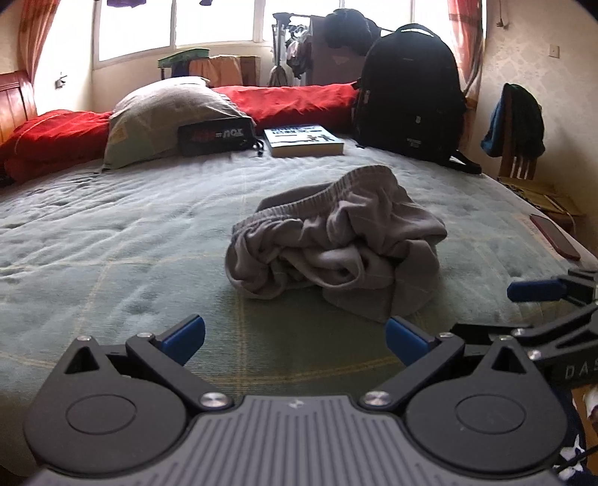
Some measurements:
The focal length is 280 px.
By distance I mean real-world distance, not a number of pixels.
Point <405, 62> and point <327, 367>: distance?
Answer: About 84.3 cm
Point <85, 105> and point <490, 204>: distance?
Answer: About 283.8 cm
Point <79, 109> and point <308, 152>: distance?
Answer: About 232.2 cm
Tell me how much more distant point <490, 204> is than point <327, 367>.
Answer: About 29.0 cm
distance from camera to point <528, 162>?
Answer: About 106.5 cm
What's the z-distance of point <308, 152> from the camera?
Answer: About 65.8 cm
Roughly how much farther back than point <405, 62> is point <85, 105>?
Answer: About 103.2 cm
What's the distance from my viewpoint to point <79, 109>?
Answer: About 160.2 cm
